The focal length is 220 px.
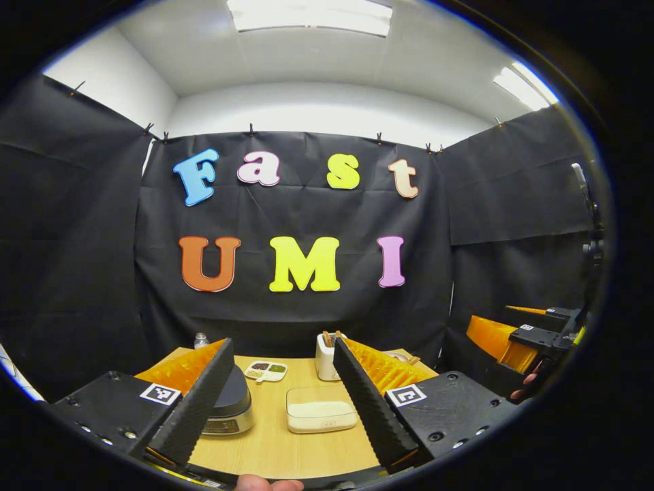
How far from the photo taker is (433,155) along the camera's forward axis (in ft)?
4.30

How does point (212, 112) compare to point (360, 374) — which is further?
point (212, 112)

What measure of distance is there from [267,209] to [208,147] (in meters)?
0.57

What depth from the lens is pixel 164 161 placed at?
90.1cm

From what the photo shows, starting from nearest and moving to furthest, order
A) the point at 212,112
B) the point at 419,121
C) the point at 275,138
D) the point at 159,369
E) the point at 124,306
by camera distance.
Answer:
the point at 159,369, the point at 124,306, the point at 275,138, the point at 212,112, the point at 419,121

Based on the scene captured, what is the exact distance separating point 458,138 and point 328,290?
6.423ft

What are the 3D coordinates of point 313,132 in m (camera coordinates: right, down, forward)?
(-0.054, -0.782, 1.163)

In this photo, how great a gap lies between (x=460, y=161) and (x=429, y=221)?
535mm

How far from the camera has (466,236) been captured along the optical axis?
1.12 meters

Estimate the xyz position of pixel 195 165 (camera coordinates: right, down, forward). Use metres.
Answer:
(-0.698, -0.507, 0.947)

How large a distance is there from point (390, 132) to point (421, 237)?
875 mm

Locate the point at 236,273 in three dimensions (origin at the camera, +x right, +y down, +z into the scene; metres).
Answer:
(-0.424, 0.150, 0.956)

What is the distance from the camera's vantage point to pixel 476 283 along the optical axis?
102.4 cm

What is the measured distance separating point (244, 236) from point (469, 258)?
128.2 centimetres

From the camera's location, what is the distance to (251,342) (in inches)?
35.75

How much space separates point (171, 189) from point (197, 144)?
345 millimetres

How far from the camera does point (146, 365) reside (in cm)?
66.3

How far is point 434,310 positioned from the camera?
44.51 inches

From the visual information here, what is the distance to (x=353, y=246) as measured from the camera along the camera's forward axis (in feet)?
3.67

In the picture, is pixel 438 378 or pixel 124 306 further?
pixel 124 306

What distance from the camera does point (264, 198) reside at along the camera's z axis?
41.06 inches

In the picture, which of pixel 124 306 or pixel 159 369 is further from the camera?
pixel 124 306

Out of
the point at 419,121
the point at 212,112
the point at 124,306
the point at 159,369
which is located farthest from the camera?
the point at 419,121
